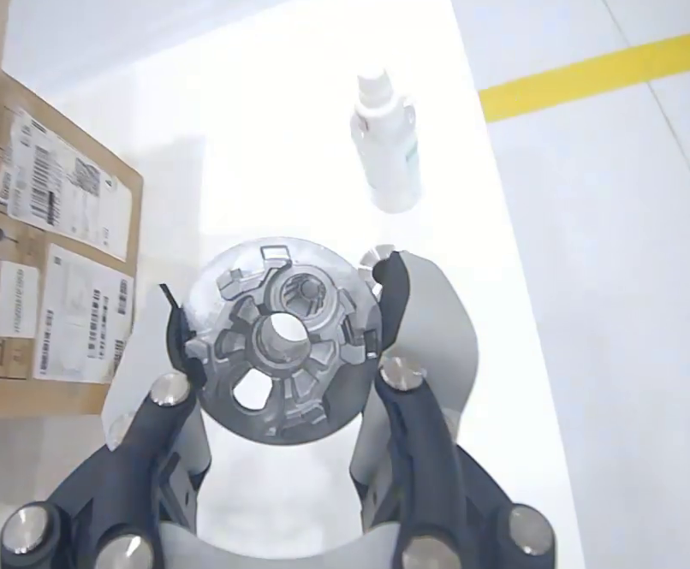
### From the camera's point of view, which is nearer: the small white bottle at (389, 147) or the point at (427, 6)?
The small white bottle at (389, 147).

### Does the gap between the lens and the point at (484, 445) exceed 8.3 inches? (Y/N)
Y.

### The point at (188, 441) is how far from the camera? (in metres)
0.083 metres.

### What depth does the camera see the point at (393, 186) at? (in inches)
11.7 inches.

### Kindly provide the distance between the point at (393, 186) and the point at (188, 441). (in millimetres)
244 millimetres.

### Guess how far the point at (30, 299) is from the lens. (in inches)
10.4 inches.

